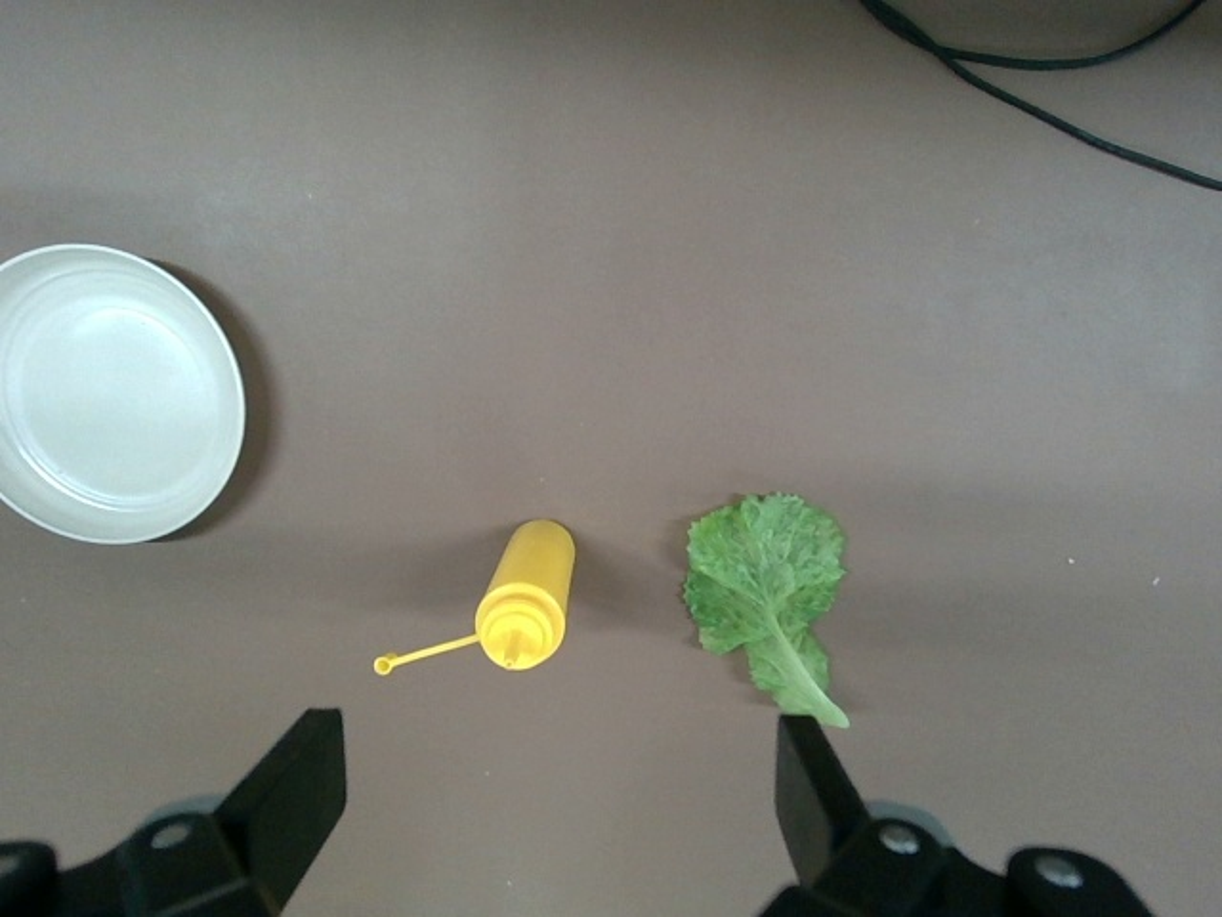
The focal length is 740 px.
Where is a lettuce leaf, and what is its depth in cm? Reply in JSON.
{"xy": [766, 572], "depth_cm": 50.3}
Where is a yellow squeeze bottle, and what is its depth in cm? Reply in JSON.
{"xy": [520, 619], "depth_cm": 37.2}
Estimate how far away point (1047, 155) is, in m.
0.472
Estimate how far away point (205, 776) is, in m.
0.560
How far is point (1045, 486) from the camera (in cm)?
50.8
